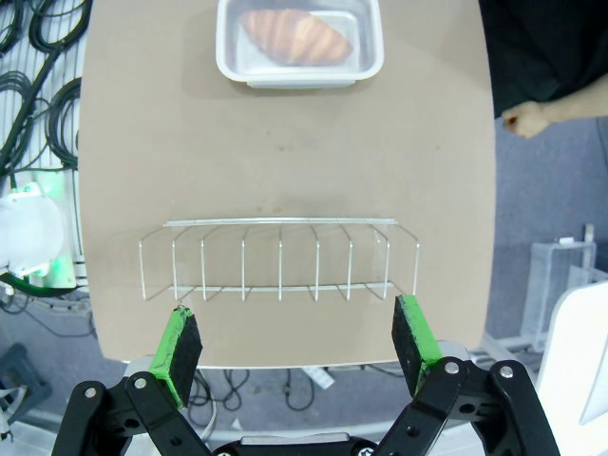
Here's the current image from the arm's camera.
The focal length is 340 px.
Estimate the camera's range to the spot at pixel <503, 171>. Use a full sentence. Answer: Looking through the camera, the spot at pixel <503, 171> is about 1.32 m away.
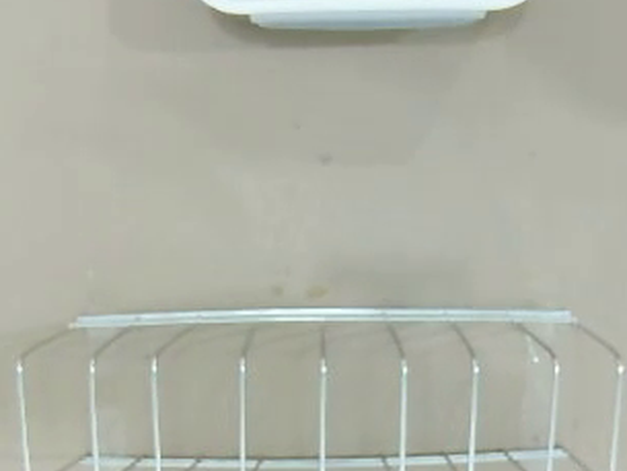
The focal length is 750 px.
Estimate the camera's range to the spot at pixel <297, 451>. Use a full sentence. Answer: Looking through the camera, the spot at pixel <297, 451> is about 0.43 m away.
